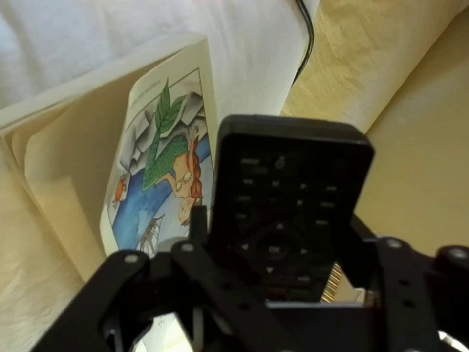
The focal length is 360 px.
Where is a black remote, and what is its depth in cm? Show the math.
Position in the image: (292, 162)
Endpoints: (212, 201), (351, 215)
Apparent size = sqrt((351 - 212)^2 + (215 - 201)^2) = 140 px
Actual size ≈ 5.4 cm
Depth = focal length * actual size / apparent size = 360 * 5.4 / 140 = 13.9 cm
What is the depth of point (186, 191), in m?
0.24
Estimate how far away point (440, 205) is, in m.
1.03
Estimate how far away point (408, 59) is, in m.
1.10
